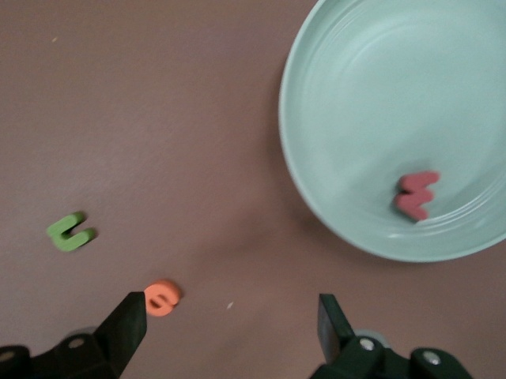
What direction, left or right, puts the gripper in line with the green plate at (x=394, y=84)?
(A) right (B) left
A
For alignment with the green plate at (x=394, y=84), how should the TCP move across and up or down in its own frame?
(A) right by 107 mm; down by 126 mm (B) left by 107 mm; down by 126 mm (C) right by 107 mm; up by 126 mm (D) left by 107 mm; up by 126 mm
C
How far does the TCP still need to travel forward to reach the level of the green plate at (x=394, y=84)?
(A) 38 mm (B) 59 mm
B
